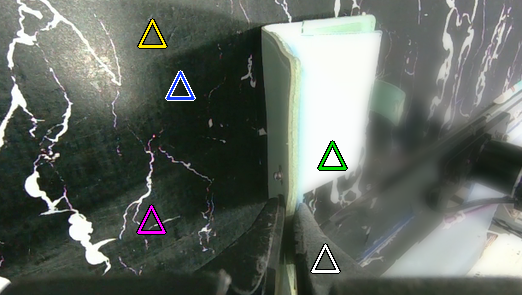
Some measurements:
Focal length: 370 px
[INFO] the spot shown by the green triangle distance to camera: 224mm
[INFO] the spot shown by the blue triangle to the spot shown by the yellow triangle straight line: 24mm
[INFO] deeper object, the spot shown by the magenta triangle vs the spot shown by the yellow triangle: The spot shown by the magenta triangle
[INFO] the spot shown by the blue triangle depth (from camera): 162mm
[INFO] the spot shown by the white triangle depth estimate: 83mm
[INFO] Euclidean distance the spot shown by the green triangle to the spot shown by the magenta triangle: 110mm
